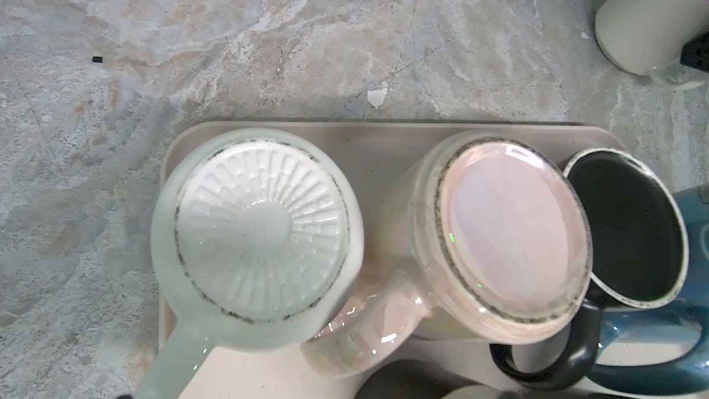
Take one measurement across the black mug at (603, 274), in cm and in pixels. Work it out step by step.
Physical size ~ 12.5 cm
Opposite edges: (556, 389), (648, 166)
Size in pixels = sqrt((648 - 556)**2 + (389 - 166)**2) = 241 px
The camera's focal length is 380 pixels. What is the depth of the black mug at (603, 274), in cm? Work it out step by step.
Distance = focal length * physical size / size in pixels = 380 * 12.5 / 241 = 19.7 cm
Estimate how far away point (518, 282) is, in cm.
15.4
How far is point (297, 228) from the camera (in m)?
0.165
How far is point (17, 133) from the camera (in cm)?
23.6
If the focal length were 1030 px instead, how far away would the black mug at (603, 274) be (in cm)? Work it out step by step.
Distance = focal length * physical size / size in pixels = 1030 * 12.5 / 241 = 53.4 cm
